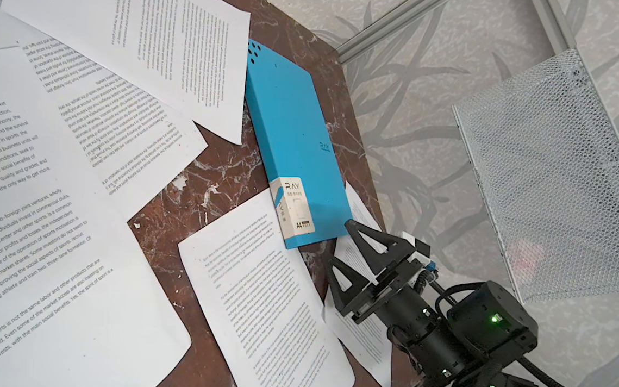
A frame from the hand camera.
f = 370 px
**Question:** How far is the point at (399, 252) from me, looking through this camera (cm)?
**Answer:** 49.0 centimetres.

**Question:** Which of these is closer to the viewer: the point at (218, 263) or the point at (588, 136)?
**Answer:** The point at (218, 263).

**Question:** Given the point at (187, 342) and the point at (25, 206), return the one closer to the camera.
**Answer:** The point at (25, 206).

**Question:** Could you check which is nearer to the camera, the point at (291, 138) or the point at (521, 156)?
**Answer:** The point at (291, 138).

